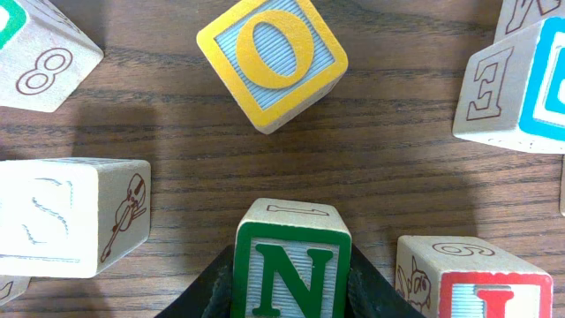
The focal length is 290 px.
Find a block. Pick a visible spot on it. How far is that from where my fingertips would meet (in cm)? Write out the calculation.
Where the fingertips would meet: at (281, 260), depth ≈ 9.5 cm
Block: at (275, 54), depth ≈ 7.2 cm
Ahead = object depth − fingertip depth = 7.2 − 9.5 = -2.3 cm
Right of the fingertips ≈ -0.1 cm
Down from the fingertips ≈ -6.0 cm
Straight-line distance = √(ahead² + right² + down²) = √((-2.3)² + (-0.1)² + (-6.0)²) = 6.4 cm
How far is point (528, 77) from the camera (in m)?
0.072
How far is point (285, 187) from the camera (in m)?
0.104
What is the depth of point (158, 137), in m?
0.103
